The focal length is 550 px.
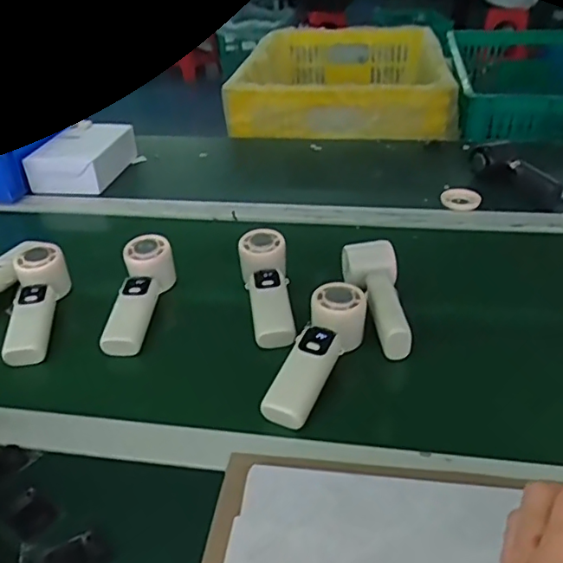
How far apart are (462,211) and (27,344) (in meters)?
0.589

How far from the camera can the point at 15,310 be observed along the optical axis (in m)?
0.607

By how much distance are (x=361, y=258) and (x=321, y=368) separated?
0.172 m

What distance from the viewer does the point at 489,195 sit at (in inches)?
35.29

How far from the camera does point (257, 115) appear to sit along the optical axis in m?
1.135

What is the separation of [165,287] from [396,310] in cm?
27.3

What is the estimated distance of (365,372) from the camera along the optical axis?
571mm

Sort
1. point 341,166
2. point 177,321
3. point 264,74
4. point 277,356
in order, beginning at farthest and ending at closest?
point 264,74, point 341,166, point 177,321, point 277,356

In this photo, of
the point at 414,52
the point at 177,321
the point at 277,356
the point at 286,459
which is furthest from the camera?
the point at 414,52

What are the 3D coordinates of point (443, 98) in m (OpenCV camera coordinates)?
(0.314, -0.354, 1.068)

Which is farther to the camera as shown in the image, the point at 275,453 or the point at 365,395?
the point at 365,395

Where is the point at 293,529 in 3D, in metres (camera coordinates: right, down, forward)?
(0.009, 0.181, 0.403)

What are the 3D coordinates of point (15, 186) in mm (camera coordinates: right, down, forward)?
(-435, -155, 904)

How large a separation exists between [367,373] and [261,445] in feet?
0.507

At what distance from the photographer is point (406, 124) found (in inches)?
42.50

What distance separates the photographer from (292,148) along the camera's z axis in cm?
106.3

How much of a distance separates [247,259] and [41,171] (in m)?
0.465

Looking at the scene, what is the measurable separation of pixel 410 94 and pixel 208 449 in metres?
0.814

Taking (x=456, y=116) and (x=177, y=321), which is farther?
(x=456, y=116)

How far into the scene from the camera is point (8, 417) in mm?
503

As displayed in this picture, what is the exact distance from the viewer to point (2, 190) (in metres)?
0.888

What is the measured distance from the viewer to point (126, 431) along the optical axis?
1.623 feet
